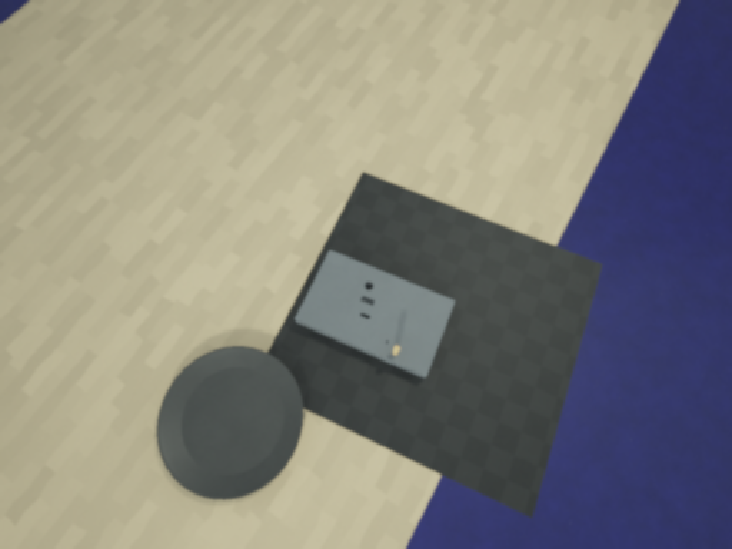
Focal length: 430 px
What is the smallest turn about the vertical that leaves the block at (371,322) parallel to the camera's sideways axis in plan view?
~23°
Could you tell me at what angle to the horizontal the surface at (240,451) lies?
~0°
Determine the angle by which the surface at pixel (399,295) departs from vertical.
~90°
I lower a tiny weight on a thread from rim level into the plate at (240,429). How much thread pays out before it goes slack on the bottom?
~0.010 metres
